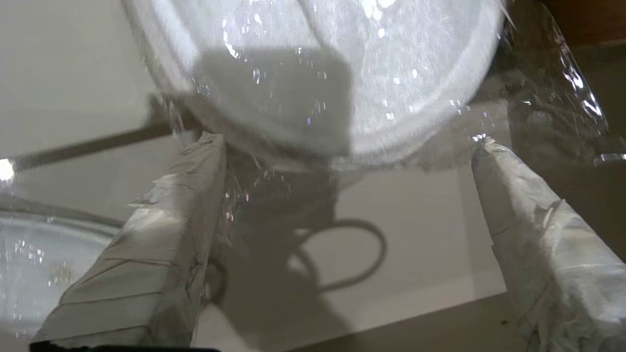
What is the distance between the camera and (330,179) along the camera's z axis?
1.161 feet

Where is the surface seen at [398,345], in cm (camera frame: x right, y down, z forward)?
(8.1, 16.1, 39.2)

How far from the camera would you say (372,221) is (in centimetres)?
37.5

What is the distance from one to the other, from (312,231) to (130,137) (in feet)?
0.557

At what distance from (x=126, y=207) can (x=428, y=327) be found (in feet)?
0.975

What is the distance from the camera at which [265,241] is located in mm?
366

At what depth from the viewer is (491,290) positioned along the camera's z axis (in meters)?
0.415

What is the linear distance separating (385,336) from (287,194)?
173 millimetres

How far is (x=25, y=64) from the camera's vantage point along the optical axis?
30.4cm

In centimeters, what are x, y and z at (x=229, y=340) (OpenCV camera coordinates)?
(-7.9, 15.3, 38.8)

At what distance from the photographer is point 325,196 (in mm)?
361

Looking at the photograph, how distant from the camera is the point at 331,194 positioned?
0.362 meters

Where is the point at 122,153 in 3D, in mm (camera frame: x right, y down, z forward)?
(-152, -18, 332)

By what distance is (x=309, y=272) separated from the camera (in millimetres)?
380

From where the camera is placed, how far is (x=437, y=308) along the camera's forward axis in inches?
16.24

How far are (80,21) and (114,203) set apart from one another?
14.1cm

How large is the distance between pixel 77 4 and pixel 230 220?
7.79 inches
